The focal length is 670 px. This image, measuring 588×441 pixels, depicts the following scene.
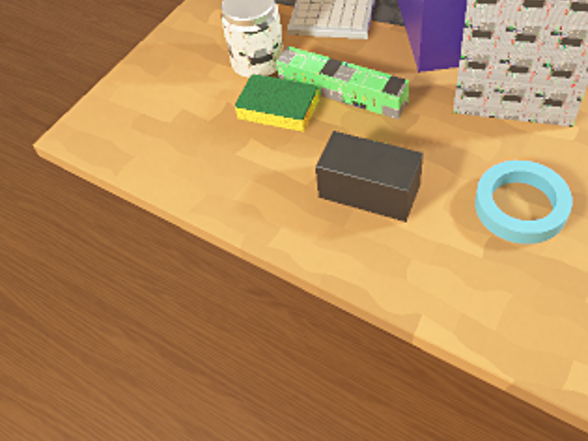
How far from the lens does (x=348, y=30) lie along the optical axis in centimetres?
104.0

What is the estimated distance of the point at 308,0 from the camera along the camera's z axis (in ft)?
3.570

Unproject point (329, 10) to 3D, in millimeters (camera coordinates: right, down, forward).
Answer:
(58, -345, 1069)

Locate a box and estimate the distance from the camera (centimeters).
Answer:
(368, 174), 80.8 centimeters

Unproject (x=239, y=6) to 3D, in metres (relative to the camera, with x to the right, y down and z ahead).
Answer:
(-0.079, -0.309, 0.940)

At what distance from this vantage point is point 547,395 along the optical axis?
0.708 metres

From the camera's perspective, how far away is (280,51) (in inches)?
39.42

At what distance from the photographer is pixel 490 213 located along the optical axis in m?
0.811

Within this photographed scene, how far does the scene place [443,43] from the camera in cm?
94.9

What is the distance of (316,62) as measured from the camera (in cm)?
95.9

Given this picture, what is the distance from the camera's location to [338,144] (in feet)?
2.753
